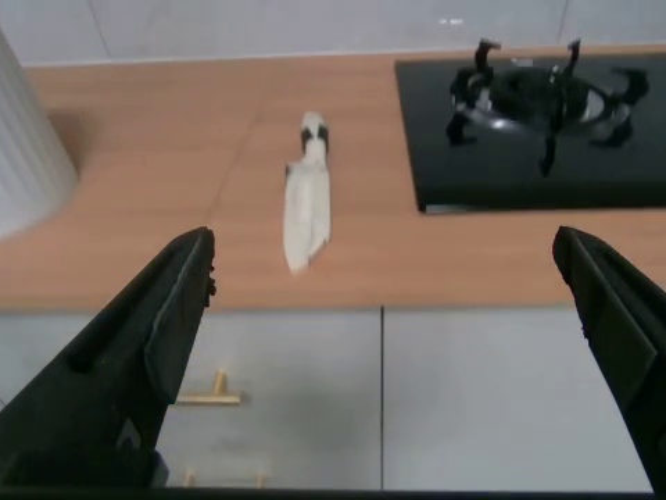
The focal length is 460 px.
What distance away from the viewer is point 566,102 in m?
0.527

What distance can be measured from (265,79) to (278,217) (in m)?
0.326

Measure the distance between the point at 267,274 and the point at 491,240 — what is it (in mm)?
181

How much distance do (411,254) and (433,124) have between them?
212 mm

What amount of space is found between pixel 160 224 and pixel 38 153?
0.145m

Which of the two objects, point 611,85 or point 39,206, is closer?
point 39,206

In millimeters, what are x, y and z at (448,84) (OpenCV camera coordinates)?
(150, -215, 580)

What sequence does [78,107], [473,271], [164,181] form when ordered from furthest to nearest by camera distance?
1. [78,107]
2. [164,181]
3. [473,271]

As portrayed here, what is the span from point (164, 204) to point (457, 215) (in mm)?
260

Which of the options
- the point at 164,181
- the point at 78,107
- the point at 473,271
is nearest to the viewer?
the point at 473,271

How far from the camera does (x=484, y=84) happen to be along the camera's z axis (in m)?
0.572

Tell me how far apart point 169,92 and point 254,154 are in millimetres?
226

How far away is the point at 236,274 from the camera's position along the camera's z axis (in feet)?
1.169

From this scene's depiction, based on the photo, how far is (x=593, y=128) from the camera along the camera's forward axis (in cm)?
48.8

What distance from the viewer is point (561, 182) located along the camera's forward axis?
418 millimetres

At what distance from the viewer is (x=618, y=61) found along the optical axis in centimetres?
62.8

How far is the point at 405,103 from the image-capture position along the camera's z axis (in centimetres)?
54.3

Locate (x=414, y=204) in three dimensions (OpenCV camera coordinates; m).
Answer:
(0.072, -0.040, 0.399)

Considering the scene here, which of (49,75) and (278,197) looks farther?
(49,75)

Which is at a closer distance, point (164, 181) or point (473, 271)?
point (473, 271)

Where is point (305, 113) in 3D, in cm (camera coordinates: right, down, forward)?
(-3.2, -16.4, 54.5)

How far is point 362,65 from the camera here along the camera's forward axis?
657 millimetres

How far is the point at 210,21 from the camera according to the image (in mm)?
796
